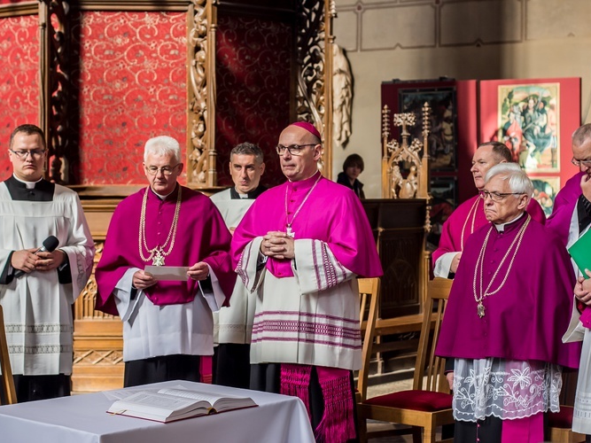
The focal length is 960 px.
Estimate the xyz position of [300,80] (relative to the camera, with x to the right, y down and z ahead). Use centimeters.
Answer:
(4, -106, 720)

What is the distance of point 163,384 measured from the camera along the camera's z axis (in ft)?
12.0

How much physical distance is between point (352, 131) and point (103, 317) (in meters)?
7.55

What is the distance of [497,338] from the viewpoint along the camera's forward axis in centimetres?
392

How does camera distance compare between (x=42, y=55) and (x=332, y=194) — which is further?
(x=42, y=55)

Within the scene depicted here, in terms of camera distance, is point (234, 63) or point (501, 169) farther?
point (234, 63)

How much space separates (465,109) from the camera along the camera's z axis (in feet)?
41.5

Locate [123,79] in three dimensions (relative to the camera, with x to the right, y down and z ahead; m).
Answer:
(-1.24, -1.03, 6.92)

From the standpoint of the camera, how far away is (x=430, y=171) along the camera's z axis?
41.0ft

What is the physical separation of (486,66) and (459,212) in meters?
8.57

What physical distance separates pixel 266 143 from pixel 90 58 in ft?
4.60

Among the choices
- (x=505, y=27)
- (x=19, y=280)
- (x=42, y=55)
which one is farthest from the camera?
(x=505, y=27)

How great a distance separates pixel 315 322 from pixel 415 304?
16.4ft

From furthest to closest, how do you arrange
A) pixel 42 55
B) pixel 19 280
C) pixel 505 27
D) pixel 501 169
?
pixel 505 27 > pixel 42 55 > pixel 19 280 > pixel 501 169

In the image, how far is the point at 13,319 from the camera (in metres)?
4.81

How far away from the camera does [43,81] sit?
21.6ft

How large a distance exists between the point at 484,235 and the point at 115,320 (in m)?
3.48

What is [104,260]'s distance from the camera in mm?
4647

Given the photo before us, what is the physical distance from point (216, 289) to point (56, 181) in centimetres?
265

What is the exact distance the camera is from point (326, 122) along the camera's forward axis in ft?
23.1

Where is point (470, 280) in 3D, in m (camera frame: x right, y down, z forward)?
(0.75, 0.25, 4.14)

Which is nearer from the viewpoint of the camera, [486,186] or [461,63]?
[486,186]

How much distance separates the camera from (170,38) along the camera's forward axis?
6.92 m
